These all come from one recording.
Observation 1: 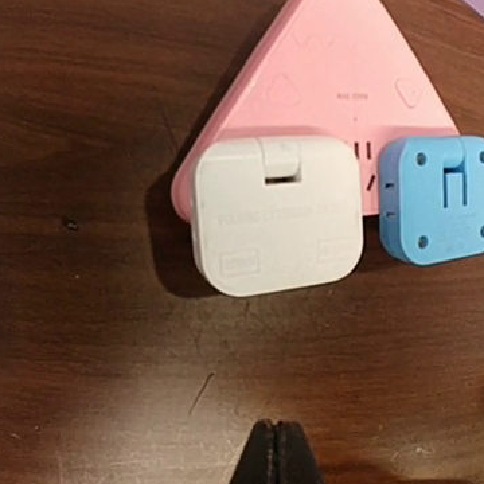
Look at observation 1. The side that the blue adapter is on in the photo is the right.
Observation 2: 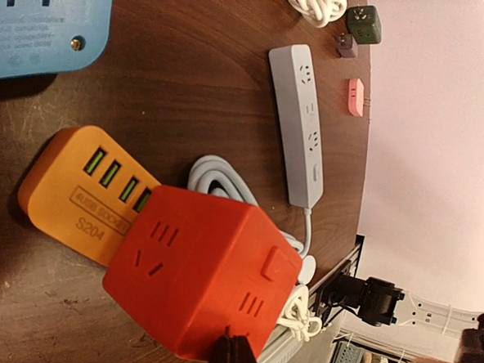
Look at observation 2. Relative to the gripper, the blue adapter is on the left.
